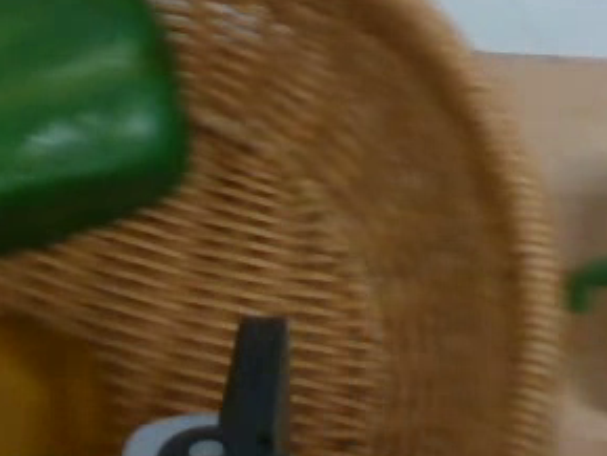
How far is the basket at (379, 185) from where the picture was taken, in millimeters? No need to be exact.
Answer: It's 362 millimetres away.
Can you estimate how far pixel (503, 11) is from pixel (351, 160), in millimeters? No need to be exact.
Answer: 77 millimetres or so.
